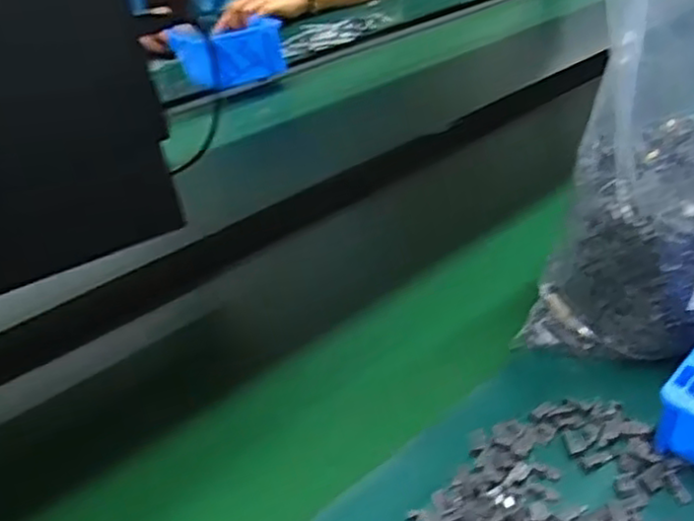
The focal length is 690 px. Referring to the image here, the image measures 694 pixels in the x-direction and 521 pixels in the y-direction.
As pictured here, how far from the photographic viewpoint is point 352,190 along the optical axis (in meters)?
0.806

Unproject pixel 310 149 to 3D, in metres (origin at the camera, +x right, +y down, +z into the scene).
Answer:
(-0.043, -0.156, 1.041)

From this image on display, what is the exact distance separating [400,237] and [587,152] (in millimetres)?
356

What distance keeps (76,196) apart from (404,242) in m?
0.337

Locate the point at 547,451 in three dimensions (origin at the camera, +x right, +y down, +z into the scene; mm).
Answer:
(139, 132, 449)

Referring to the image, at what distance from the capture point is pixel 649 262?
1.392 ft

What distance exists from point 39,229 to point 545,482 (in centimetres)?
50.0

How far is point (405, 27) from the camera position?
1.128 m

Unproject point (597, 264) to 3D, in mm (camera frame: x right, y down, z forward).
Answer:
(177, 3, 462)

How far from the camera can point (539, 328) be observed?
0.528 metres

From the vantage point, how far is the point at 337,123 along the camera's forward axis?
3.366ft

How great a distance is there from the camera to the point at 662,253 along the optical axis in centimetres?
41.6

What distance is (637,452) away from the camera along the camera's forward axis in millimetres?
432

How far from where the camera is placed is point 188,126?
100.0 centimetres

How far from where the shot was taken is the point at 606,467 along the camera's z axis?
43.8 cm

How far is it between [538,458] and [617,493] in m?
0.057

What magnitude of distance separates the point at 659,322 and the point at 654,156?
120 mm

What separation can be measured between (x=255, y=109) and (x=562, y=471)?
748 millimetres
